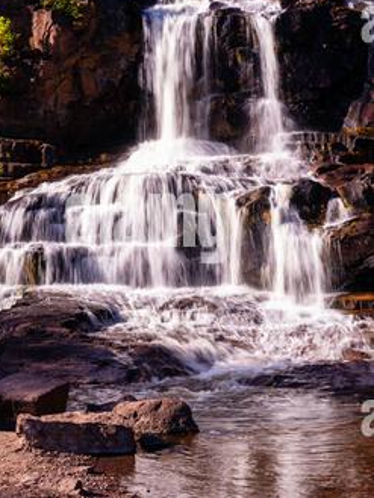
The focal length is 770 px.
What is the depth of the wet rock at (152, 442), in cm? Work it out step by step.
Endpoints: (137, 442), (171, 443)
Physical span ≈ 35.1 cm
Span in pixels = √((171 - 137)² + (443 - 442)²) = 34 px
Depth = focal length × physical span / span in pixels = 770 × 35.1 / 34 = 794.9 cm
